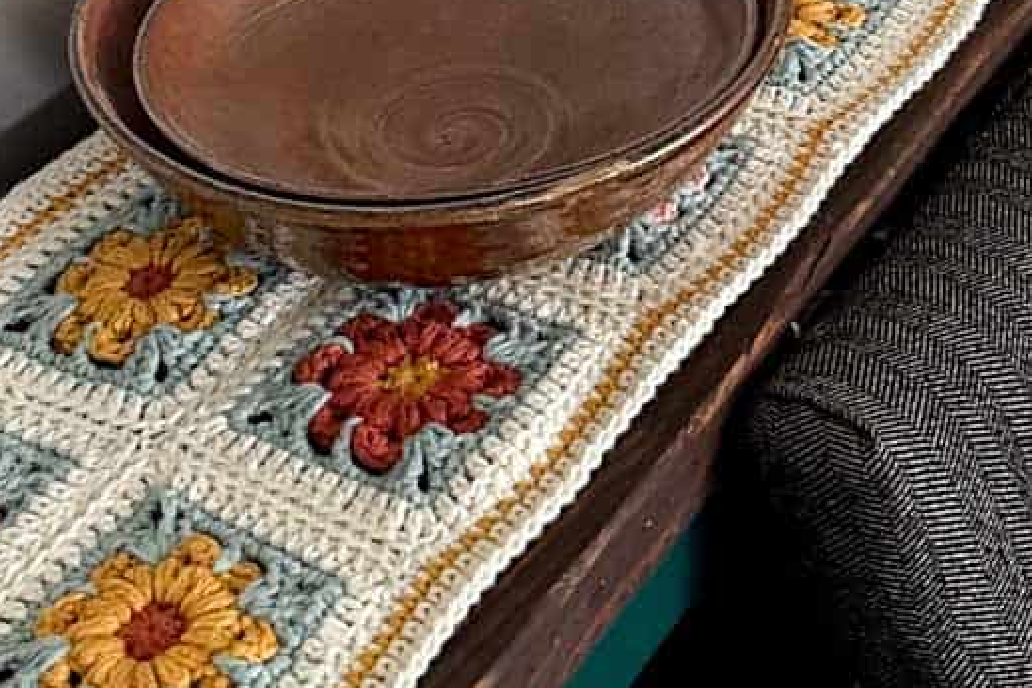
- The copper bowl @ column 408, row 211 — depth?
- 125.3 cm
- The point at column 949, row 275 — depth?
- 132.3 cm
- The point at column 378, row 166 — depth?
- 131.8 cm
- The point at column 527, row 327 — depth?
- 129.3 cm
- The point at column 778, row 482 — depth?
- 127.9 cm
